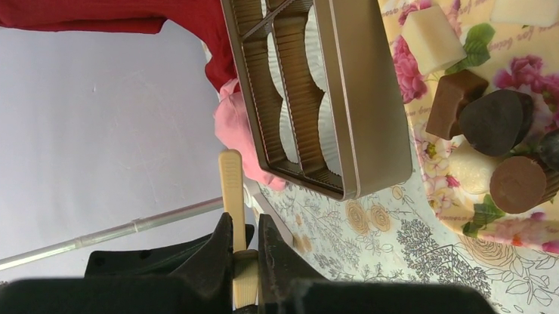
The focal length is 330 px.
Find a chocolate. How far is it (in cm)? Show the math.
Position in the image: (496, 117)
Edge pixels: (487, 95), (513, 147)
Apparent size = sqrt((513 - 487)**2 + (147 - 95)**2) = 58 px
True size ~ 2.8 cm
Distance from the camera = focal length * true size / apparent size = 330 * 2.8 / 58 = 15.9 cm
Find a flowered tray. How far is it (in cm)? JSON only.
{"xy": [518, 53], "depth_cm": 15.7}
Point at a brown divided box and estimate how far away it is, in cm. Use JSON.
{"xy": [369, 118], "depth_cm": 23.3}
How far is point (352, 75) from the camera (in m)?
0.223
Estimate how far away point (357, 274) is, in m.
0.386
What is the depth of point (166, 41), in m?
0.811
